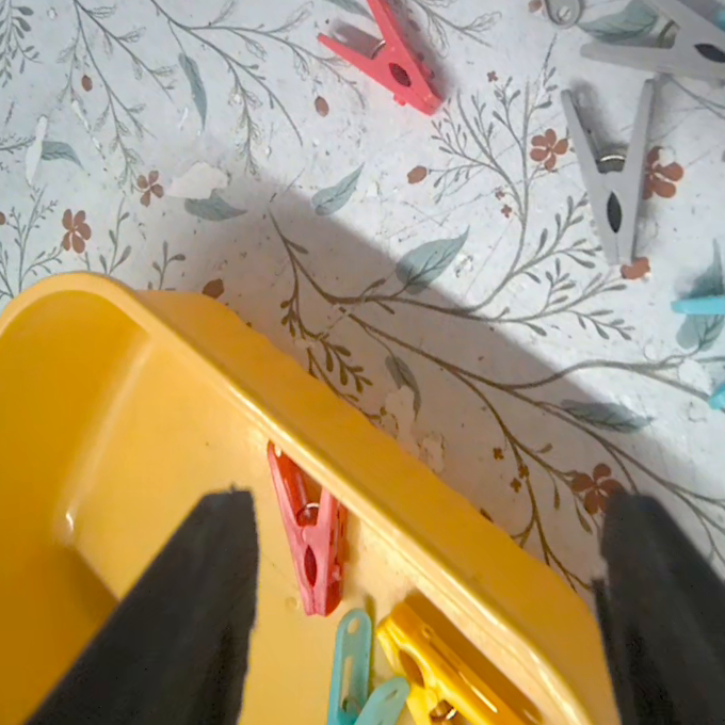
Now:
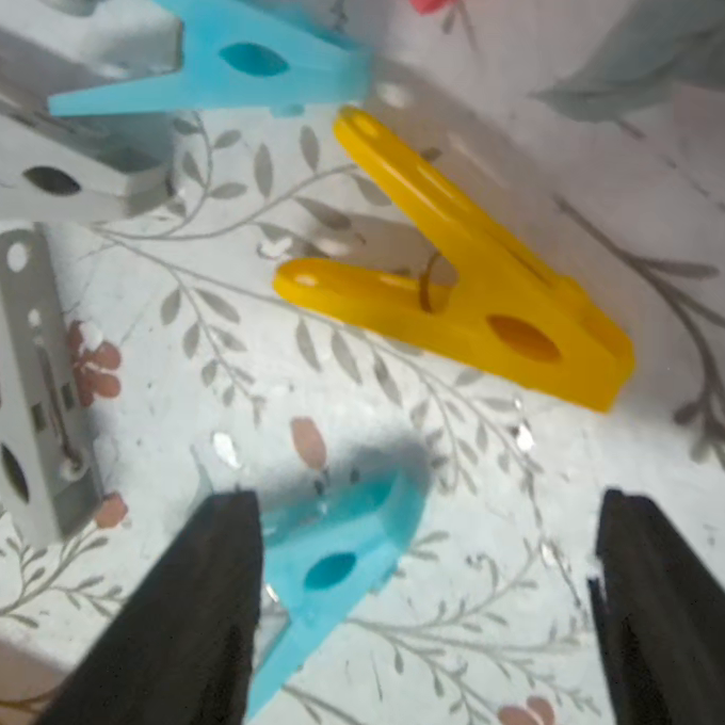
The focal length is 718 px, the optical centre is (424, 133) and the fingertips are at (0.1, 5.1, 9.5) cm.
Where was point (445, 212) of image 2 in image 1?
out of view
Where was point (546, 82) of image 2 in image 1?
out of view
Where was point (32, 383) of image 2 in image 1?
[642, 165]
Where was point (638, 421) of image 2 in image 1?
out of view
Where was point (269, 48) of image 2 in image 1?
out of view
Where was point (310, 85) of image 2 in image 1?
out of view
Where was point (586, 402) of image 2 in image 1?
out of view
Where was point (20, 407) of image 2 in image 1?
[635, 174]
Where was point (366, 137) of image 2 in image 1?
out of view
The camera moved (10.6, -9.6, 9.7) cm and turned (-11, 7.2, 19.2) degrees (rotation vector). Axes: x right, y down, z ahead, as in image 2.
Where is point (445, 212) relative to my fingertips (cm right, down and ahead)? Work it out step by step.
In image 1: out of view, so can't triangulate
Depth: about 10.6 cm
Right of the camera = (x - centre x) * depth / focal length = (445 - 424) * 10.6 / 718 = 0.3 cm
Down from the camera = (y - centre y) * depth / focal length = (212 - 133) * 10.6 / 718 = 1.2 cm
From the fingertips = (right, down, depth) - fingertips = (0.3, 1.2, 10.6) - (0.1, 5.1, 9.5) = (0.2, -3.9, 1.1) cm
Between the fingers? no
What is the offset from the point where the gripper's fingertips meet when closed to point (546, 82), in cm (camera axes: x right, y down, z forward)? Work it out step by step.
In image 1: out of view, so can't triangulate
Depth: about 11.0 cm
Right of the camera = (x - centre x) * depth / focal length = (546 - 424) * 11.0 / 718 = 1.9 cm
Down from the camera = (y - centre y) * depth / focal length = (82 - 133) * 11.0 / 718 = -0.8 cm
From the fingertips = (right, down, depth) - fingertips = (1.9, -0.8, 11.0) - (0.1, 5.1, 9.5) = (1.8, -5.9, 1.5) cm
Between the fingers? no
